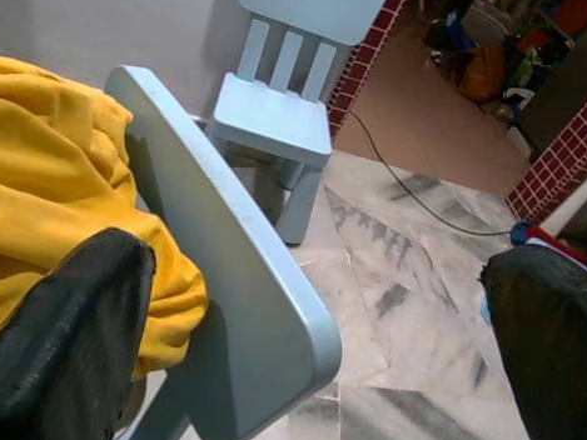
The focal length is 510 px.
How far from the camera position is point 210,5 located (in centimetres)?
126.4

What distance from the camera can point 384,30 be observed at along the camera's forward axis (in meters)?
1.317

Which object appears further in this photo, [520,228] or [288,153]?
[520,228]

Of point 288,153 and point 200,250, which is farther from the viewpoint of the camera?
point 288,153

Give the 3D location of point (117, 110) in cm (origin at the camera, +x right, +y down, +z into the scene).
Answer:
(-14.8, -9.1, 42.7)

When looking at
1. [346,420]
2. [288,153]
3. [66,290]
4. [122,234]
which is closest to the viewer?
[66,290]

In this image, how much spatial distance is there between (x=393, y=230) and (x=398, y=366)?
47.3 centimetres

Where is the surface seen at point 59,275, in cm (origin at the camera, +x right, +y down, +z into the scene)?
(-3.5, 0.8, 7.5)

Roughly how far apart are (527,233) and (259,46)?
105.7 centimetres

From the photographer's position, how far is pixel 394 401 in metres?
1.092

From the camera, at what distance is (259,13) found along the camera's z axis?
4.067 feet

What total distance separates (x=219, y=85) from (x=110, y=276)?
138.0 centimetres

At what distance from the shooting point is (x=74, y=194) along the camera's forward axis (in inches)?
13.61

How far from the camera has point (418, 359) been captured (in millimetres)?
1200

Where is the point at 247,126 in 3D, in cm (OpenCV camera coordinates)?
(-10.5, -20.8, 115.5)

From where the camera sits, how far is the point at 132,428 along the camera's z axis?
53.3 cm

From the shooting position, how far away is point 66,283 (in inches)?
2.82

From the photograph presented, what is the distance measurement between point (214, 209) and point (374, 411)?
804mm

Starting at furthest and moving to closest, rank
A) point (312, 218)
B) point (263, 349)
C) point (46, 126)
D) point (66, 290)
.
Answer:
point (312, 218), point (263, 349), point (46, 126), point (66, 290)

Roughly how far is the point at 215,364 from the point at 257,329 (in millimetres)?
64

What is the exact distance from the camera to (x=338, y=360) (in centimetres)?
34.4

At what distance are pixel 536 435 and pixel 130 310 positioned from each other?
0.072 meters
